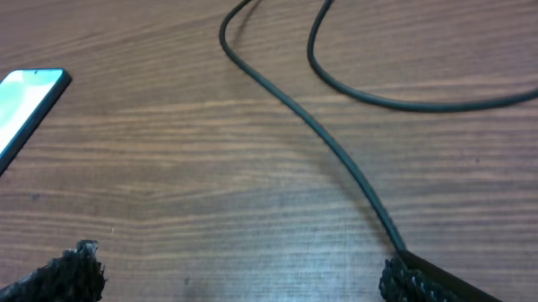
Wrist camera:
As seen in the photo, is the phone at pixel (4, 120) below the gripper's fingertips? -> no
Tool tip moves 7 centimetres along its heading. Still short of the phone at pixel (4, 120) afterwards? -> yes
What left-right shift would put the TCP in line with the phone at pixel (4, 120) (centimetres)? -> left 21.0 centimetres
